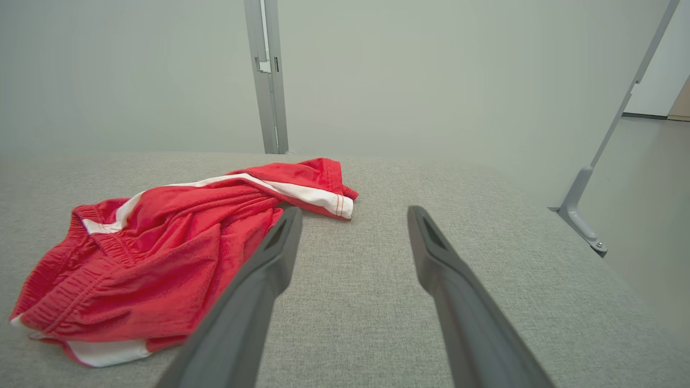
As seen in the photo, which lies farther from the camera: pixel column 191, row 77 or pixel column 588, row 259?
pixel column 191, row 77

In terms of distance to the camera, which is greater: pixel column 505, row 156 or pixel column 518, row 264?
pixel column 505, row 156

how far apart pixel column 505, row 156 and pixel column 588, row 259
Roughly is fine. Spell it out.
sixty-one centimetres

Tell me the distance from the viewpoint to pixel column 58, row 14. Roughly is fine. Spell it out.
sixty-three centimetres

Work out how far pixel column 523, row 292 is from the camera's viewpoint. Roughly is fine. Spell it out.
twenty-five centimetres

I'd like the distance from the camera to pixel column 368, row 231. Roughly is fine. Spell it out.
thirty centimetres

